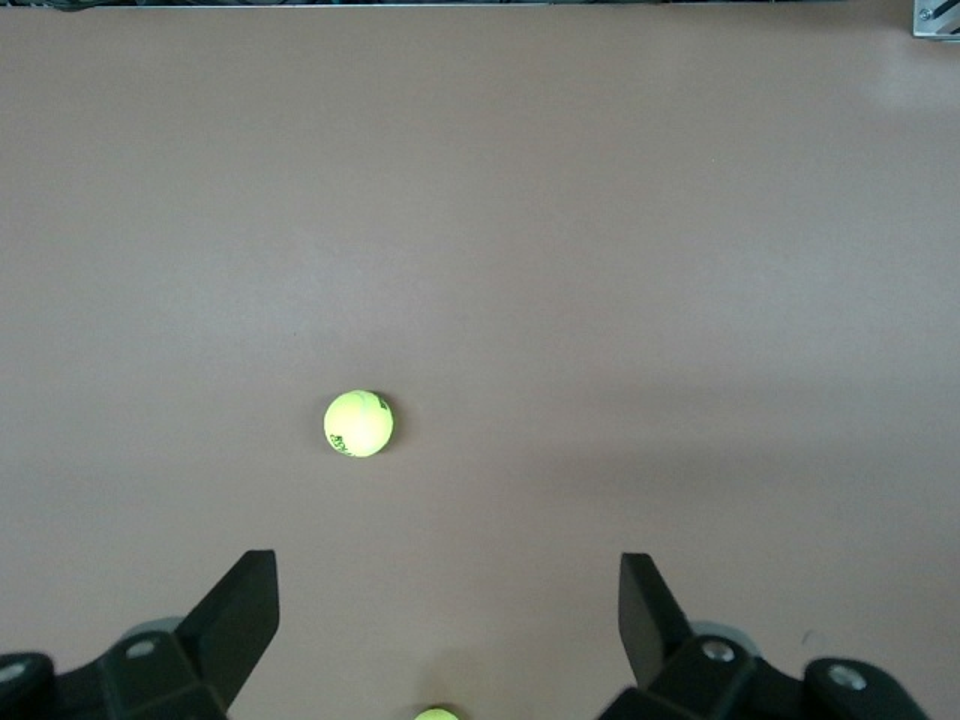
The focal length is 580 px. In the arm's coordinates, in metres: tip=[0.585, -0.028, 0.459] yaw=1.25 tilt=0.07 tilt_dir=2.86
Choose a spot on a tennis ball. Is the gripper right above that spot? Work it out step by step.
Tennis ball: at (357, 420)
Going straight down, the gripper lands at: (477, 418)
Error right in the image ≈ -0.117 m
Error up in the image ≈ 0.006 m
Image right, in the arm's axes = (cos(yaw), sin(yaw)) = (cos(1.25), sin(1.25)) = (0.315, 0.949)
Image up, in the arm's axes = (-sin(yaw), cos(yaw)) = (-0.949, 0.315)
Move = error right × image right + error up × image up = -0.117 × (0.315, 0.949) + 0.006 × (-0.949, 0.315) = (-0.043, -0.109) m
New position = tip + move = (0.585, -0.028) + (-0.043, -0.109) = (0.542, -0.137) m
Distance to move = √((-0.043)² + (-0.109)²) = 0.117 m
Lined up (within 0.02 m)? 0.117 ≥ 0.02, so no
